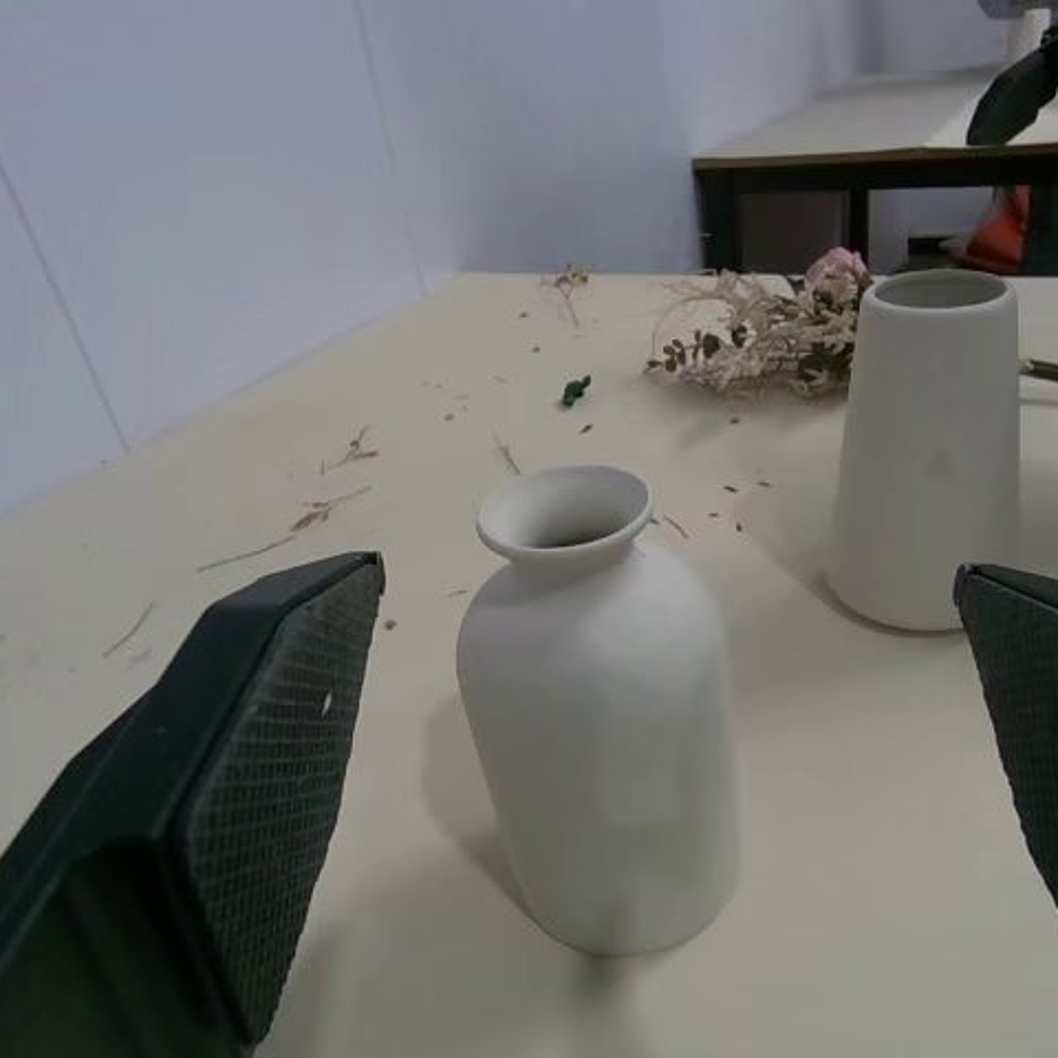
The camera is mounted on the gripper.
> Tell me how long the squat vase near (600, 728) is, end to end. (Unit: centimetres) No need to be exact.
14
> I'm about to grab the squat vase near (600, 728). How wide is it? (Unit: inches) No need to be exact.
3
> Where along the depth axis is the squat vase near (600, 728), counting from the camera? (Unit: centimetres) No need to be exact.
21
